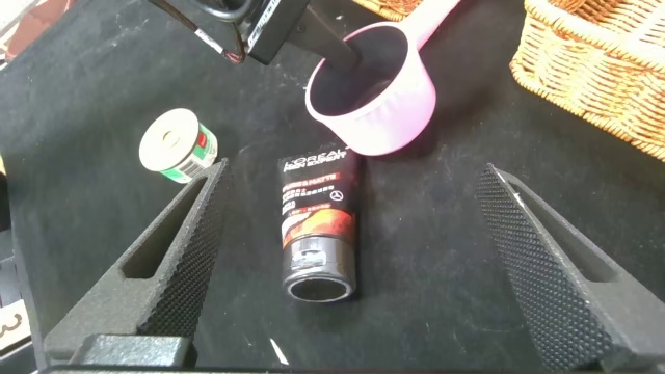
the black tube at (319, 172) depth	26.2 cm.
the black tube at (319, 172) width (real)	5.1 cm.
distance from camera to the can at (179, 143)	30.9 cm.
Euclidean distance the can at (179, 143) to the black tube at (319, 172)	14.1 cm.
